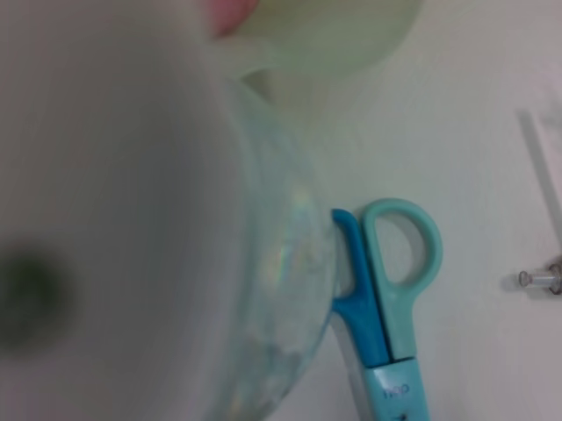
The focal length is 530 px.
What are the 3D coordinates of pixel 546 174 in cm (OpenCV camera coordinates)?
(9.9, -1.4, 19.6)

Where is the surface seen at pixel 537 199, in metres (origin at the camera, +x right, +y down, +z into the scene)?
(0.095, -0.005, 0.195)

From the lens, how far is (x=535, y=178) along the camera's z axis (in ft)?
0.643

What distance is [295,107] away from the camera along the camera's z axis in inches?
7.67

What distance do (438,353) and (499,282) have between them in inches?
1.31

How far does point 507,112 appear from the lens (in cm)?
19.8

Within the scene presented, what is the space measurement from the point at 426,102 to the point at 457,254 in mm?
57

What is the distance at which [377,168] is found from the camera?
0.635 feet

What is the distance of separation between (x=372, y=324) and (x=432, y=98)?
0.280 ft

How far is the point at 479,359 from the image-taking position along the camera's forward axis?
0.616ft

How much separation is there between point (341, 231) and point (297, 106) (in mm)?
48

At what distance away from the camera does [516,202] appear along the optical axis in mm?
195

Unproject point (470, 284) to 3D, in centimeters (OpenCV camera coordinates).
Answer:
(6.9, 2.5, 19.0)

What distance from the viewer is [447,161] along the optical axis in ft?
0.640

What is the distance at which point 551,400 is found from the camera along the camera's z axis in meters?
0.187

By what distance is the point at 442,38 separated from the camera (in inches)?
7.87

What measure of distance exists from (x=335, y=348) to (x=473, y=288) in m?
0.053

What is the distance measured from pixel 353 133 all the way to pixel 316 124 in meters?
0.014
